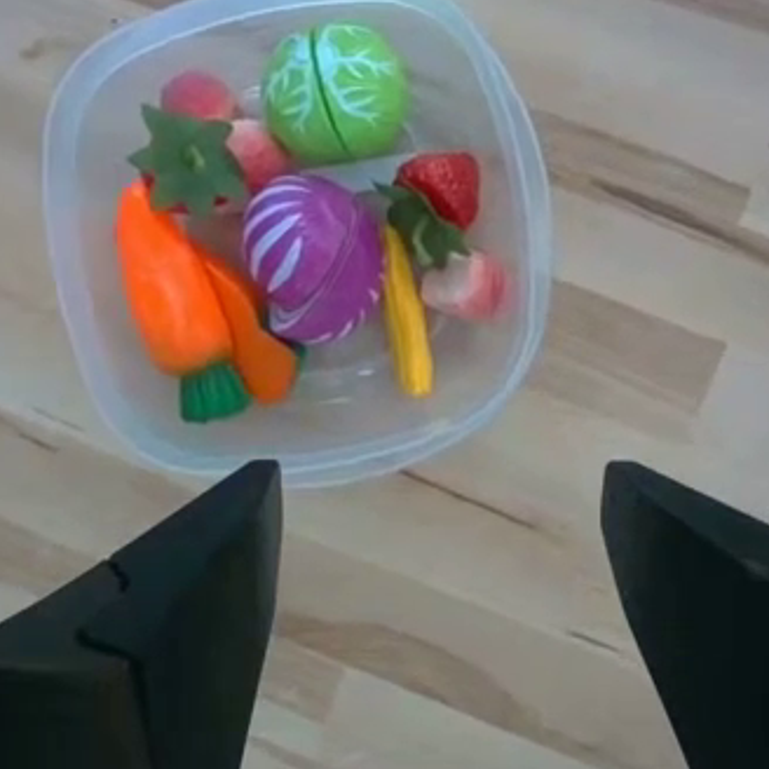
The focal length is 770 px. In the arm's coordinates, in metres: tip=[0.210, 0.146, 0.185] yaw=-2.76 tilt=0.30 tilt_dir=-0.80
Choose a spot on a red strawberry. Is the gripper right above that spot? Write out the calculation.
Red strawberry: pixel (444, 177)
Going straight down, the gripper lands at: (475, 375)
Offset right in the picture ≈ -0.012 m
Offset up in the picture ≈ 0.073 m
Picture right, in the arm's axes = (cos(yaw), sin(yaw)) = (cos(-2.76), sin(-2.76)) = (-0.928, -0.372)
Picture up, in the arm's axes = (-sin(yaw), cos(yaw)) = (0.372, -0.928)
Move = offset right * picture right + offset up * picture up = -0.012 * (-0.928, -0.372) + 0.073 * (0.372, -0.928) = (0.038, -0.063) m
New position = tip + move = (0.210, 0.146) + (0.038, -0.063) = (0.248, 0.083) m
Length of the move = sqrt(0.038^2 + (-0.063)^2) = 0.074 m
Lined up (within 0.02 m)? 0.074 >= 0.02, so no
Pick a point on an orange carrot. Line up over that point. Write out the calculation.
Orange carrot: pixel (266, 362)
Going straight down, the gripper lands at: (475, 375)
Offset right in the picture ≈ -0.076 m
Offset up in the picture ≈ 0.007 m
Picture right, in the arm's axes = (cos(yaw), sin(yaw)) = (cos(-2.76), sin(-2.76)) = (-0.928, -0.372)
Picture up, in the arm's axes = (-sin(yaw), cos(yaw)) = (0.372, -0.928)
Move = offset right * picture right + offset up * picture up = -0.076 * (-0.928, -0.372) + 0.007 * (0.372, -0.928) = (0.073, 0.022) m
New position = tip + move = (0.210, 0.146) + (0.073, 0.022) = (0.283, 0.168) m
Length of the move = sqrt(0.073^2 + 0.022^2) = 0.076 m
Already lined up (within 0.02 m)? 0.076 >= 0.02, so no
